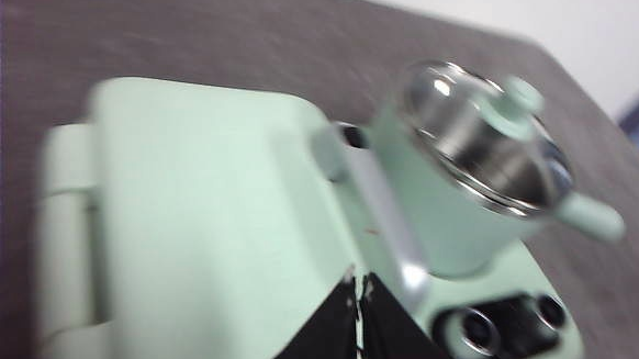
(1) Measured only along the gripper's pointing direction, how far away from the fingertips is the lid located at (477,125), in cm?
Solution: 25.1 cm
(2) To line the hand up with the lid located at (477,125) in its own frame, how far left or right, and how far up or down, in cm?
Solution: 8.6 cm to the right and 2.7 cm down
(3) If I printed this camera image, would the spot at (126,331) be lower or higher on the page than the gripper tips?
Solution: lower
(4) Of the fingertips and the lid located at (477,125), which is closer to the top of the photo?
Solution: the lid located at (477,125)
